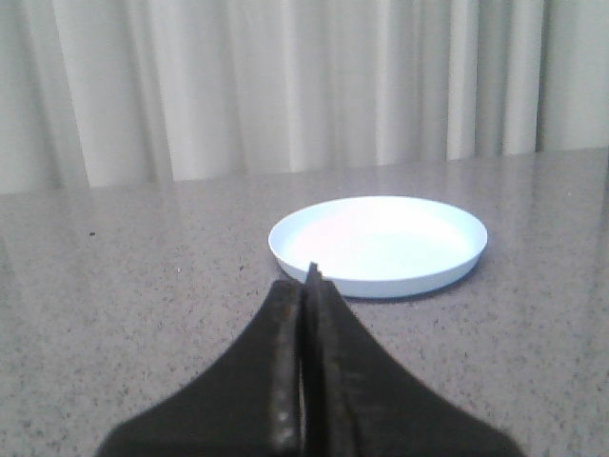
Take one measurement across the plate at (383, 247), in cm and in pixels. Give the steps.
True size ≈ 17.2 cm
Edge pixels: (270, 247), (483, 247)
Size in pixels = 483 − 270 = 213 px
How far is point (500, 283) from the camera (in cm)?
34.5
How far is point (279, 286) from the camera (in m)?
0.116
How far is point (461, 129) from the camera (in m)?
0.704
